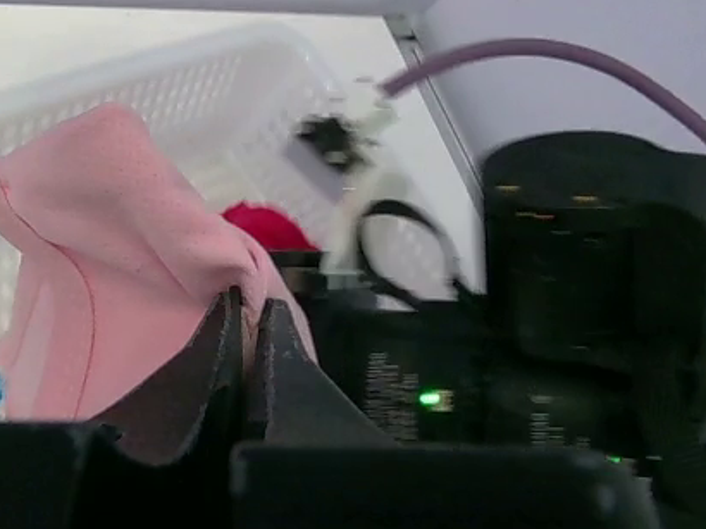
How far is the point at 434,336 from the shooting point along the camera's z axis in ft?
0.790

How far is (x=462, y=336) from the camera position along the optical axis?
23.6cm

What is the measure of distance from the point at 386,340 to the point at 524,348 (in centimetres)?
5.1

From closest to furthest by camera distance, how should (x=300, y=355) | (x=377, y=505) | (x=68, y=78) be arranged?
(x=377, y=505), (x=300, y=355), (x=68, y=78)

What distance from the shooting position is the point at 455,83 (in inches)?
29.73

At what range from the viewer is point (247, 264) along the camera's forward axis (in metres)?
0.143

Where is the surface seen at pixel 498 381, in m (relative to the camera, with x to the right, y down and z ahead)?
(0.046, 0.037, 0.224)

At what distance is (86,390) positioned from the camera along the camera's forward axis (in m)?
0.170

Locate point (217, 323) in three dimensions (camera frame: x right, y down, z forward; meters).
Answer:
(-0.025, 0.011, 0.123)

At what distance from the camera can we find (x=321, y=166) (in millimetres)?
270

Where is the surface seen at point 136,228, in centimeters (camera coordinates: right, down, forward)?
(-4.9, -0.8, 14.9)

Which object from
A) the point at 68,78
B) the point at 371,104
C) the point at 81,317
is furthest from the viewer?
the point at 68,78

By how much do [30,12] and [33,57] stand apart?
41 millimetres

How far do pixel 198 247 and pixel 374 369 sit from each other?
0.114m

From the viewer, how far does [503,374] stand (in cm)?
22.4

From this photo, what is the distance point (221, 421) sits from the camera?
3.23 inches

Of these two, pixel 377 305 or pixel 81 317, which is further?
pixel 377 305

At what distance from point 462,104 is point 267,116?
0.325 m

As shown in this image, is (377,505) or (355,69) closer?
(377,505)

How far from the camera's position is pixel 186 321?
0.509ft

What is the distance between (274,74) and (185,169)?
0.096 meters

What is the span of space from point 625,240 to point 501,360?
61mm
